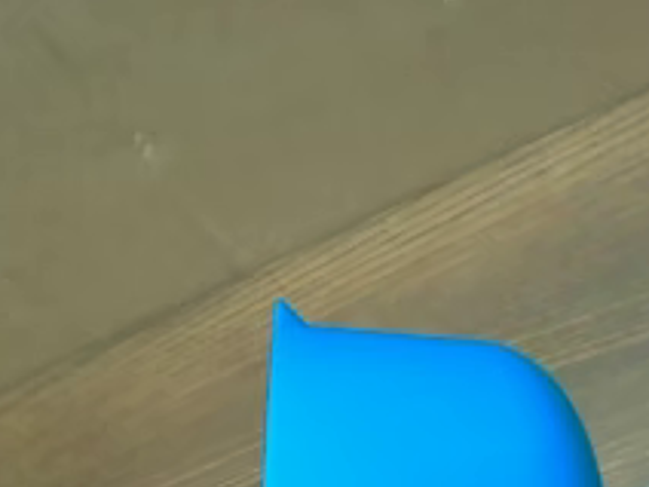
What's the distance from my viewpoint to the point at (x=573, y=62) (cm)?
56.2cm
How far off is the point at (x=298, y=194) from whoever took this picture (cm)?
60.5cm
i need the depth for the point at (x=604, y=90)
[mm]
574mm
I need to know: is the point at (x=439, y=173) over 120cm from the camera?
nope
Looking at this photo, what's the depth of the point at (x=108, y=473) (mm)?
590mm
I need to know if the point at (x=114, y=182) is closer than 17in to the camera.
nope
